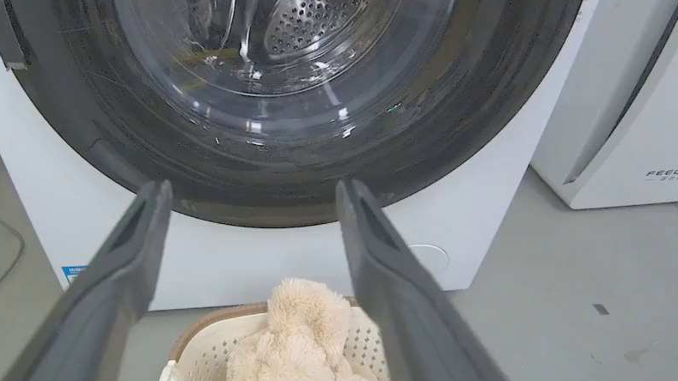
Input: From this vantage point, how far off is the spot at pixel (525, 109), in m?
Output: Estimated at 0.489 meters.
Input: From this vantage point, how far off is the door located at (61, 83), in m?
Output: Estimated at 0.326 meters.
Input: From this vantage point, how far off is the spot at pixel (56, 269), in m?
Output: Estimated at 0.505 meters.
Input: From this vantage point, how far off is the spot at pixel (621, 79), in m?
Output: Estimated at 0.762 meters.
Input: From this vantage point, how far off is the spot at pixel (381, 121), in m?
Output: Estimated at 0.436 meters.
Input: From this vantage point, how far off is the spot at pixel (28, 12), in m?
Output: Estimated at 0.286 meters.
